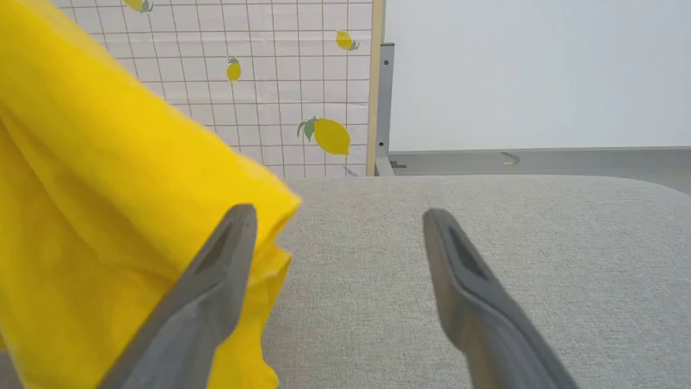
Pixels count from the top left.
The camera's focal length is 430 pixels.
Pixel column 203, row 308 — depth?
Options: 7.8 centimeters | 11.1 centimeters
7.8 centimeters

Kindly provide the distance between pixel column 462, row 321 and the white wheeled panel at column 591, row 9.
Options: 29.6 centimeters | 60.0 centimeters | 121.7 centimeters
121.7 centimeters

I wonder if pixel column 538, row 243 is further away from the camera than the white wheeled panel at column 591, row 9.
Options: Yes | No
No

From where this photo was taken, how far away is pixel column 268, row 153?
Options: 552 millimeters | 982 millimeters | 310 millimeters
982 millimeters

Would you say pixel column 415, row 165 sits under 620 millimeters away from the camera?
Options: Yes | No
No

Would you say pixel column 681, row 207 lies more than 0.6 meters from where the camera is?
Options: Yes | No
No

